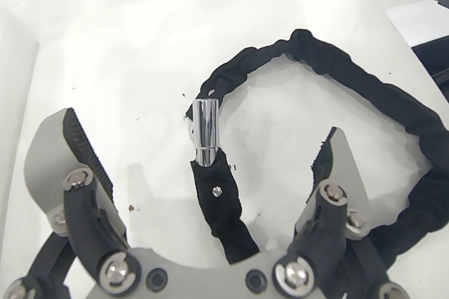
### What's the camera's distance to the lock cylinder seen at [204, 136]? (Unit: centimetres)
16.3 cm

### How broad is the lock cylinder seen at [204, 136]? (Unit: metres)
0.018 m

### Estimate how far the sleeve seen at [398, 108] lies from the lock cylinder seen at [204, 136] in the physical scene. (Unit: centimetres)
15.4 cm

